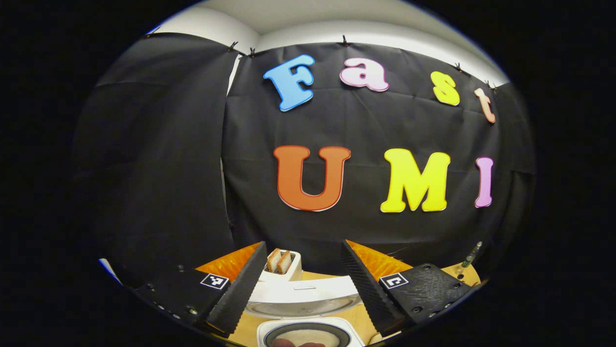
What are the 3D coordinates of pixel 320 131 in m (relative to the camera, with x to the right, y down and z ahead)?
(0.051, -0.189, 0.602)

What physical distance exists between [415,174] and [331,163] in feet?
1.165

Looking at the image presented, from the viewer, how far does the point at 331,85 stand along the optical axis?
57.7 centimetres

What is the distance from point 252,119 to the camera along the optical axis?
64.2 cm

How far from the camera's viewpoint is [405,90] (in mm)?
503

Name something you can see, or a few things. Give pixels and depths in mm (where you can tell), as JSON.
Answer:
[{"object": "rice cooker", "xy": [309, 333]}, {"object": "toaster", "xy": [295, 267], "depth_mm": 428}]

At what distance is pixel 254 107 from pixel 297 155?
1.118 feet

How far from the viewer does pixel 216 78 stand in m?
0.514

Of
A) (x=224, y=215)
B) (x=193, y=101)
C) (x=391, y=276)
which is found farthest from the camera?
(x=224, y=215)

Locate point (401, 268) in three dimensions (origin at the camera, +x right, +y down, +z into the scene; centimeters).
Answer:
(6.8, 7.7, 7.8)

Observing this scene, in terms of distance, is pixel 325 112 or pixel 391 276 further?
pixel 325 112

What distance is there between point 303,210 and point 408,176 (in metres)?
0.456

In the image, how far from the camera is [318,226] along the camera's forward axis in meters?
0.601

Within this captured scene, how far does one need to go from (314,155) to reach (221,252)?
2.239 ft

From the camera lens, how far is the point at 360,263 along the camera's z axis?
96 mm

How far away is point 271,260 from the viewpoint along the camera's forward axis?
0.423 m

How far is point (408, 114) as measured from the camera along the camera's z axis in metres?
0.516

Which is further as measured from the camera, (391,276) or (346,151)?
(346,151)
